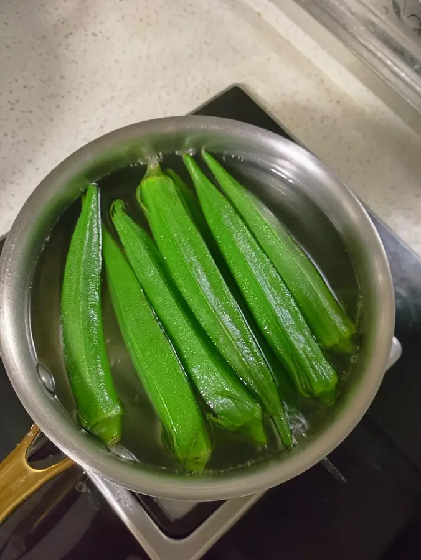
distance from camera to the okra at (208, 290)? -> 13 inches.
Measure how far the spot at pixel (416, 330) and the okra at (208, 290) are from each other. -> 4 inches.
What depth would a depth sensor at the camera report for the spot at pixel (15, 57)? -> 17 inches.
I want to know how far the spot at pixel (274, 61) is from the camera. -> 17 inches.
